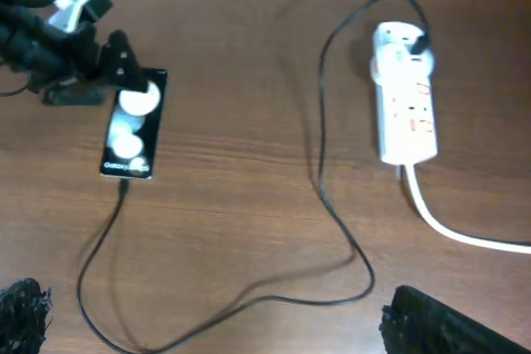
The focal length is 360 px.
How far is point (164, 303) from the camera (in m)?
0.432
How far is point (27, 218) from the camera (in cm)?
46.7
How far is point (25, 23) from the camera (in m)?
0.349
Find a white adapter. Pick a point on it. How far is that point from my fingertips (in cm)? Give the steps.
Where the fingertips would meet: at (218, 301), depth ≈ 9.5 cm
White adapter: at (402, 69), depth ≈ 46.0 cm
Forward = object depth - fingertip depth = 46.0 - 9.5 = 36.5 cm
Right of the fingertips ≈ 23.4 cm
Down from the fingertips ≈ -16.1 cm
Total distance = sqrt(forward^2 + right^2 + down^2) = sqrt(36.5^2 + 23.4^2 + (-16.1)^2) = 46.2 cm
